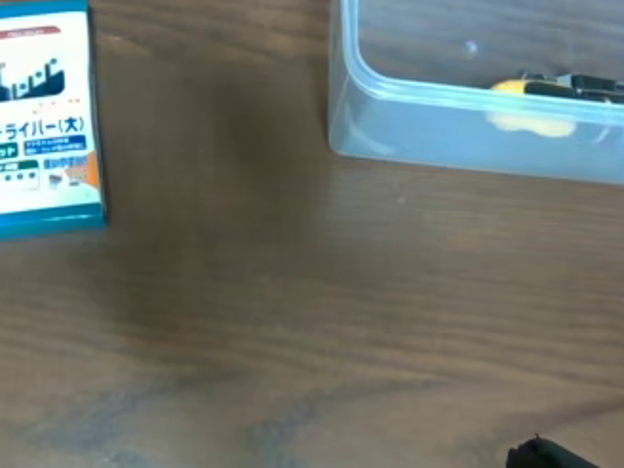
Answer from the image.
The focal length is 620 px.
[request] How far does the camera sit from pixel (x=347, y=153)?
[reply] 35.6 centimetres
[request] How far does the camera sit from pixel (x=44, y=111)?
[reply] 31.5 centimetres
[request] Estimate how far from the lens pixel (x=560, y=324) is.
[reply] 35.5 centimetres
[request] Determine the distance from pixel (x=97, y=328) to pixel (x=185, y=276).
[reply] 5.3 centimetres
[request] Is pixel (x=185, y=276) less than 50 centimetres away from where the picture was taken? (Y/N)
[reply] Y
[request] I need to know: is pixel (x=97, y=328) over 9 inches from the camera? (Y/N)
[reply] Y
